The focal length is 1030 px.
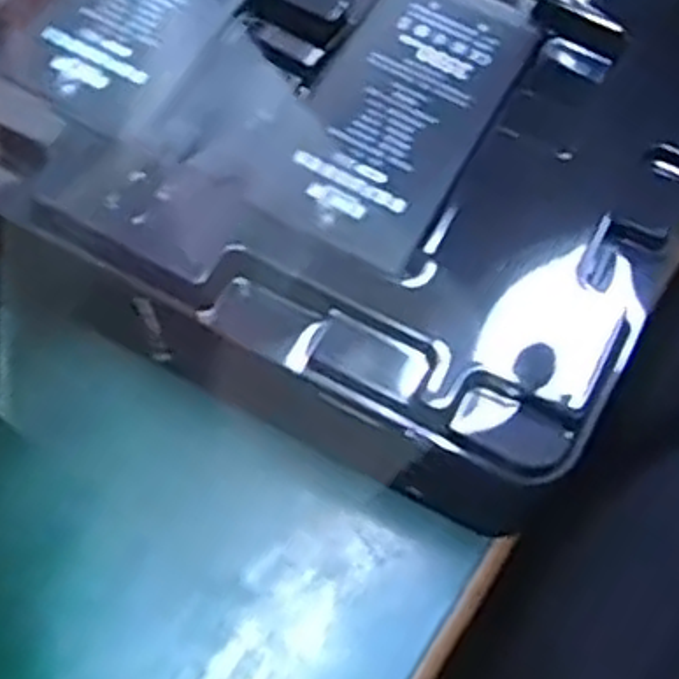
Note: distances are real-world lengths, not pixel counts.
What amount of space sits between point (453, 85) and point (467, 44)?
1.4 centimetres

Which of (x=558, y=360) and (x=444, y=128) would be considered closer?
(x=558, y=360)

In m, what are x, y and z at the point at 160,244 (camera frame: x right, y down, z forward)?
(-0.040, -0.022, 0.232)

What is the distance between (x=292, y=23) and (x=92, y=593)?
151 mm

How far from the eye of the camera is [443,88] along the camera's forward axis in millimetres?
253

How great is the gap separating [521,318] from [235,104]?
0.289ft

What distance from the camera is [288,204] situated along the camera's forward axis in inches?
9.46

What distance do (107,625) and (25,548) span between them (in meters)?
0.028

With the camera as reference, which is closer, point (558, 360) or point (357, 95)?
point (558, 360)

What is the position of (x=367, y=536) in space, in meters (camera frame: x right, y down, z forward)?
(0.008, 0.051, 0.278)

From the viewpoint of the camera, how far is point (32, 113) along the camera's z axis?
0.248m

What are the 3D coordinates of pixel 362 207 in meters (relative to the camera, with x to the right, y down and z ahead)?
(0.005, -0.031, 0.240)

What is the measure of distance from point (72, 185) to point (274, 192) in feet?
0.151

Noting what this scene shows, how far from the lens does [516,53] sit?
25.9 cm

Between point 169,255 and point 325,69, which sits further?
point 325,69

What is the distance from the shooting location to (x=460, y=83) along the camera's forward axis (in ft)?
0.833

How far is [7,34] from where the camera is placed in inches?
10.12

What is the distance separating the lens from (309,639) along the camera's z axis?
0.878ft

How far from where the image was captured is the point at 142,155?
0.243 m

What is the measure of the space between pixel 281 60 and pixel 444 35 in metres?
0.043

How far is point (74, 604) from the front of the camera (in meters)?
0.266
